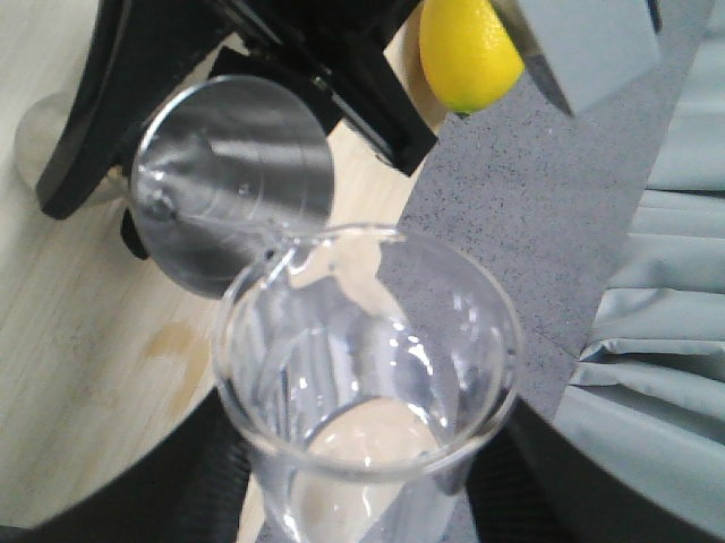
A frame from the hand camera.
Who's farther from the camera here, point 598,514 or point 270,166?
Point 270,166, by depth.

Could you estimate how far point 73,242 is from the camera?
About 24 centimetres.

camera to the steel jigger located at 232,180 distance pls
Its depth is about 14 centimetres.

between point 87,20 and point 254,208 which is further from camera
point 87,20

